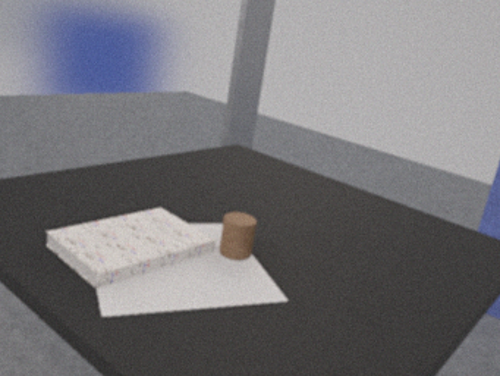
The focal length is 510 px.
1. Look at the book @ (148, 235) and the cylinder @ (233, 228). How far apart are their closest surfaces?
0.4 in
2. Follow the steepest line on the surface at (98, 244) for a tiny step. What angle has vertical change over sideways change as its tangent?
0 deg
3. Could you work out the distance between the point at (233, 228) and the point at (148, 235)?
5.7 in
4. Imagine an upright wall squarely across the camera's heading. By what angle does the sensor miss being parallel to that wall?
19 deg
